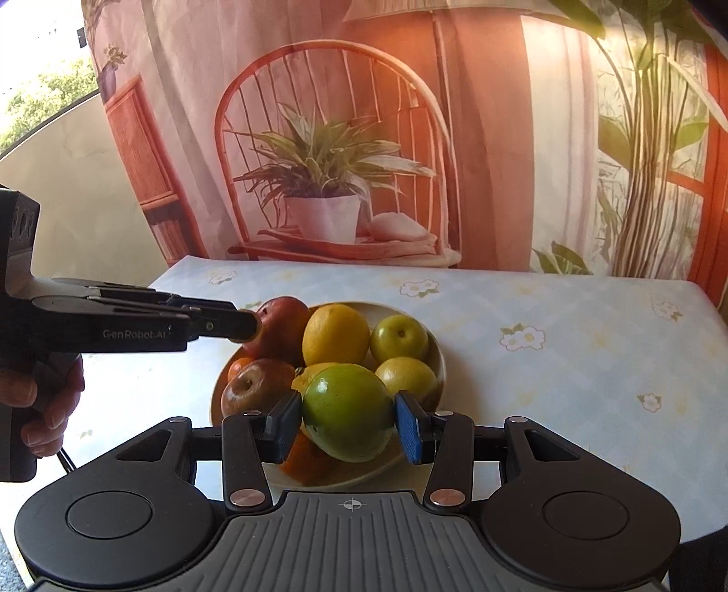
Input: The green apple seen at (347, 412) is how far from the camera?
Output: 0.127 meters
Input: Identify the one closer to the camera: the red apple seen at (281, 326) or the yellowish fruit seen at (407, 375).
Output: The yellowish fruit
Input: how far away is the small green fruit seen at (399, 337) from the camera in this shot
Output: 0.263 meters
Input: The point at (180, 50) farther than the point at (361, 329) by?
Output: 0.132 meters
Input: Say which is more distant from the camera: the orange-yellow citrus seen at (336, 334) or the printed backdrop seen at (327, 182).
Output: The printed backdrop
Input: What's the distance to the point at (68, 221) from the camera position?
Output: 0.735 meters
